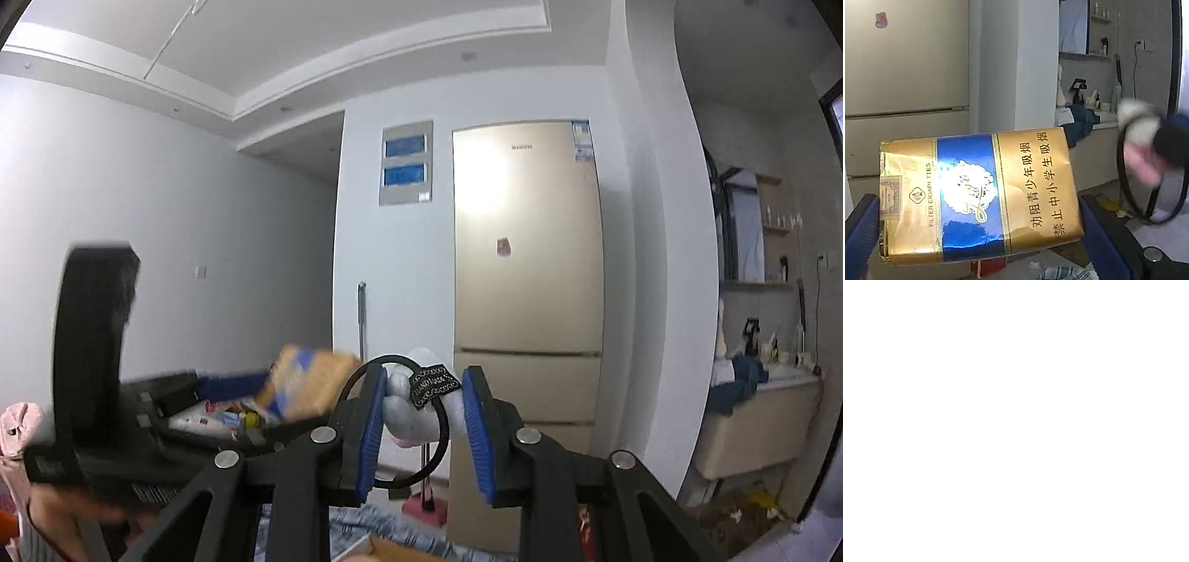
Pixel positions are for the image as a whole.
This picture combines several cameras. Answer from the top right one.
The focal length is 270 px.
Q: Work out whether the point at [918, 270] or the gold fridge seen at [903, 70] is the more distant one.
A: The point at [918, 270].
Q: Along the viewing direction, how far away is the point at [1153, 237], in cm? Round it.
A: 184 cm.
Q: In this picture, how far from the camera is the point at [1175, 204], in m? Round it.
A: 2.26 m.
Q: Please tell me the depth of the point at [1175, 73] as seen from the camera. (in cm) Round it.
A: 175 cm.
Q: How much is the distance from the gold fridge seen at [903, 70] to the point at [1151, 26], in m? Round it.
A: 1.83 m.
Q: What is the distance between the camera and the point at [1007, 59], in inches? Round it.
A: 53 in.
